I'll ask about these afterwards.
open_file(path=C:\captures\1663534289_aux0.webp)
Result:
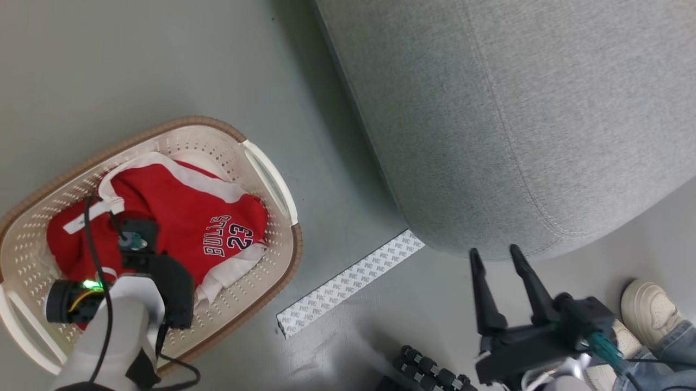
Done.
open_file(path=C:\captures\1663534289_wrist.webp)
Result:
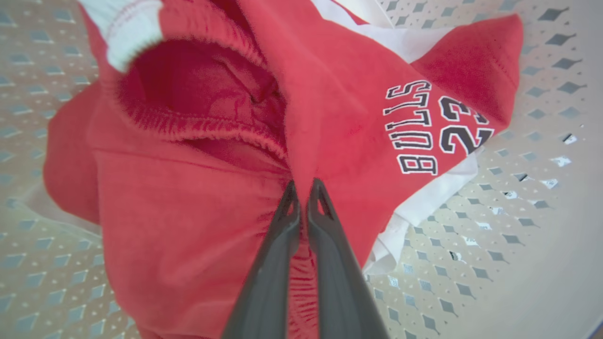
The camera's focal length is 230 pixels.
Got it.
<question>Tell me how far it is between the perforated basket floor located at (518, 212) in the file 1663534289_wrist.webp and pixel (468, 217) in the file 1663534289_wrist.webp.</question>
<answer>2.4 centimeters</answer>
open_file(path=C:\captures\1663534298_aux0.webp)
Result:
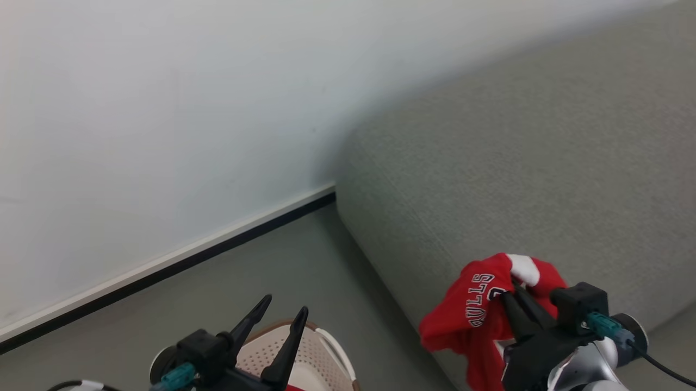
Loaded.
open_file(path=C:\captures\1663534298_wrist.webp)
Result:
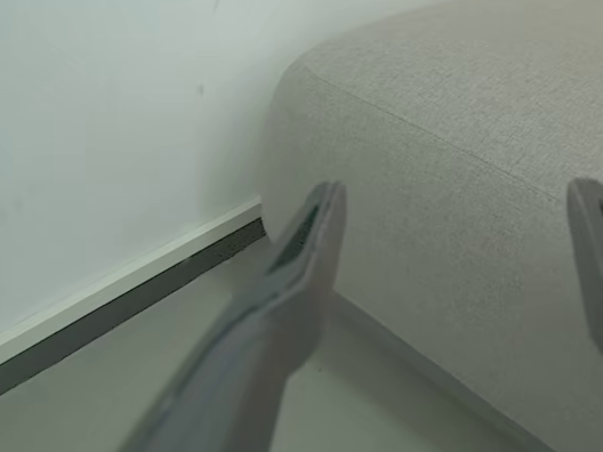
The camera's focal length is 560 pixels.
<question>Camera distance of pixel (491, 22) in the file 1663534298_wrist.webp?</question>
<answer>62.5 centimeters</answer>
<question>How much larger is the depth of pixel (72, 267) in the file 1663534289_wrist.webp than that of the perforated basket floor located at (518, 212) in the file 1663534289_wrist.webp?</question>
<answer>2.3 centimeters</answer>
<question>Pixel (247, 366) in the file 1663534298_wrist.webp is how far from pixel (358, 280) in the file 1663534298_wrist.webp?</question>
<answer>53.1 centimeters</answer>
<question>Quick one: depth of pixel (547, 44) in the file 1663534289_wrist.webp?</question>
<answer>9.7 centimeters</answer>
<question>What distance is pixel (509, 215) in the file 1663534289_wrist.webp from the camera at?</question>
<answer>12.0 centimeters</answer>
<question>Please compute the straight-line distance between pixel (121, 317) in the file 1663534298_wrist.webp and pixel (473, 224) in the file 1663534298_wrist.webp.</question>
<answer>48.3 centimeters</answer>
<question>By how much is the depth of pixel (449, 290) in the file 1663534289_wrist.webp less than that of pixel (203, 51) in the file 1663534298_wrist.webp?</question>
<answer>55.8 centimeters</answer>
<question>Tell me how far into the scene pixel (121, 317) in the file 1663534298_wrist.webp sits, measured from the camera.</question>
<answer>76.9 centimeters</answer>
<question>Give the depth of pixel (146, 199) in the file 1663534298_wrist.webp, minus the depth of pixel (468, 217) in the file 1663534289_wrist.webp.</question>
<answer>58.8 centimeters</answer>
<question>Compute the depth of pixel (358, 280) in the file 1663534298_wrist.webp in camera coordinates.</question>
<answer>60.7 centimeters</answer>
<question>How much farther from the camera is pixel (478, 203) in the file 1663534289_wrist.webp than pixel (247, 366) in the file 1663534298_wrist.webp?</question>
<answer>5.3 centimeters</answer>
